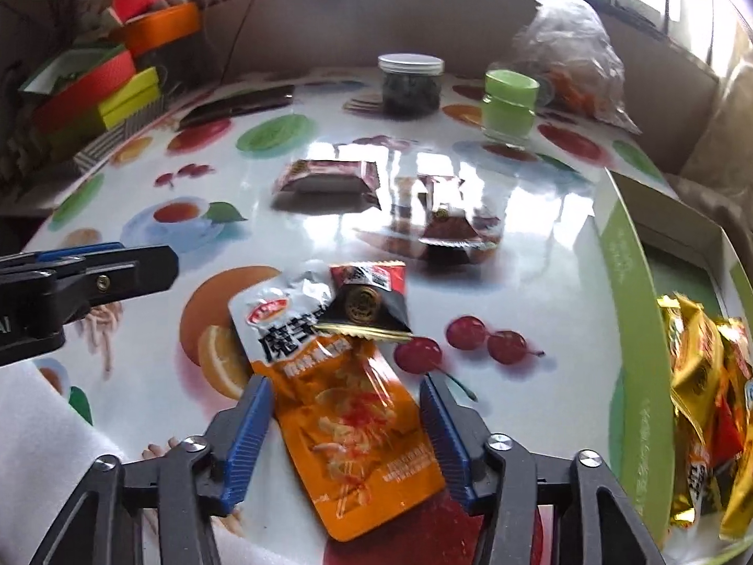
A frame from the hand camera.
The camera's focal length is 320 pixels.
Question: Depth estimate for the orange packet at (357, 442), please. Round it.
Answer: 4 inches

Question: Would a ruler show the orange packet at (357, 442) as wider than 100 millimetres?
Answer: No

